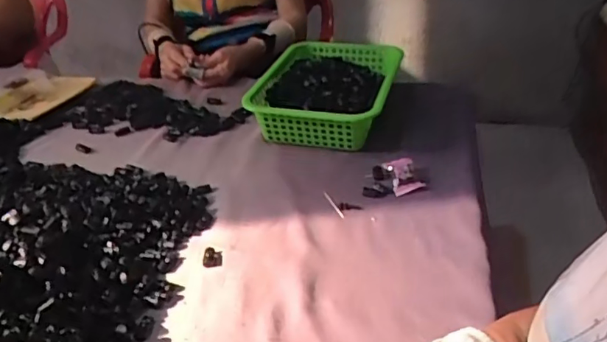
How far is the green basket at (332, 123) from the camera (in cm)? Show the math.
Edge pixels: (242, 96), (387, 96)
True size ≈ 25.2 cm
Size in the image = 387 - 242 = 145 px
Focal length ≈ 520 px
Distance = focal length × true size / size in the image = 520 × 25.2 / 145 = 90.4 cm
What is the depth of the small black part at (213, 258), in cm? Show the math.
Edge pixels: (210, 246), (210, 267)
True size ≈ 2.5 cm
Size in the image = 267 - 246 = 21 px
Distance = focal length × true size / size in the image = 520 × 2.5 / 21 = 61.9 cm
